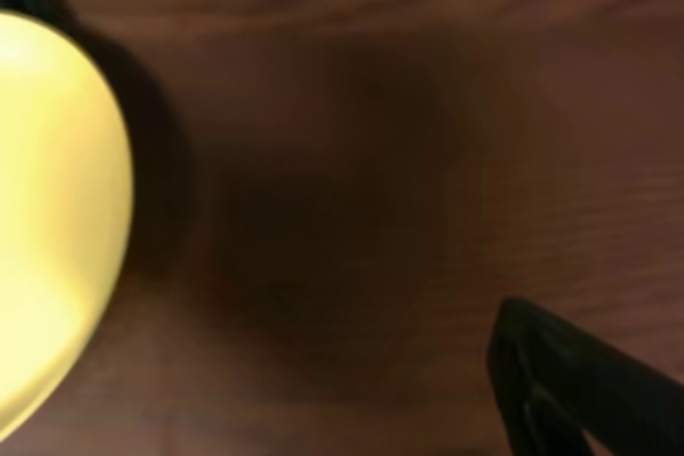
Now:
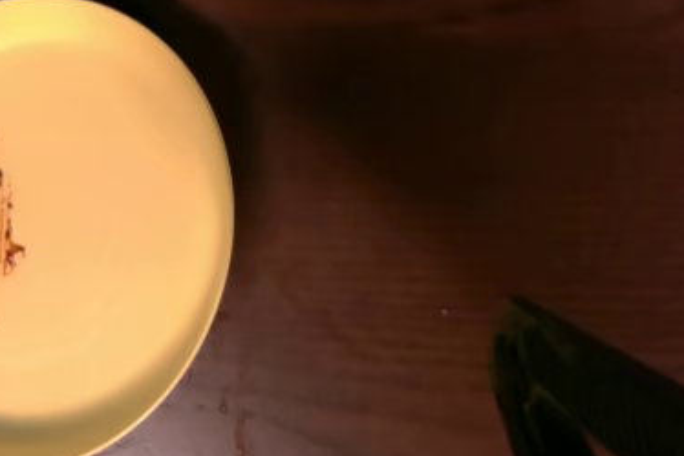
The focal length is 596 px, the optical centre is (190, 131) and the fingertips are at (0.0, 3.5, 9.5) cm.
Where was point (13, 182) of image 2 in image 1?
out of view
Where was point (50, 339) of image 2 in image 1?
out of view
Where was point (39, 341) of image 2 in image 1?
out of view
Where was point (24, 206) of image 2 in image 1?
out of view
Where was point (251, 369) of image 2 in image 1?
[173, 368]
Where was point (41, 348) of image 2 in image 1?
out of view
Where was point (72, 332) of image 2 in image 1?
out of view
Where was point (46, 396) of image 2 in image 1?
out of view
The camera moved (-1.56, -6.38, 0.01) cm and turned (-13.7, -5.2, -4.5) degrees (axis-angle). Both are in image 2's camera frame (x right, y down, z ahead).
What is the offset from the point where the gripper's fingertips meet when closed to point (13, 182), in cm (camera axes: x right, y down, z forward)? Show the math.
In image 1: out of view, so can't triangulate
Depth by eye ~ 25.6 cm
Right of the camera = (x - centre x) * depth / focal length = (13 - 190) * 25.6 / 596 = -7.6 cm
Down from the camera = (y - centre y) * depth / focal length = (182 - 131) * 25.6 / 596 = 2.2 cm
Offset = (right, down, depth) - fingertips = (-7.6, 2.2, 25.6) - (0.0, 3.5, 9.5) = (-7.6, -1.3, 16.1) cm
Between the fingers? no
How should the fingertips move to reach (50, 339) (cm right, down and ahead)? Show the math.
In image 1: out of view, so can't triangulate
Depth by eye ~ 23.9 cm
Right of the camera = (x - centre x) * depth / focal length = (50 - 190) * 23.9 / 596 = -5.6 cm
Down from the camera = (y - centre y) * depth / focal length = (339 - 131) * 23.9 / 596 = 8.3 cm
Offset = (right, down, depth) - fingertips = (-5.6, 8.3, 23.9) - (0.0, 3.5, 9.5) = (-5.6, 4.8, 14.4) cm
Between the fingers? no
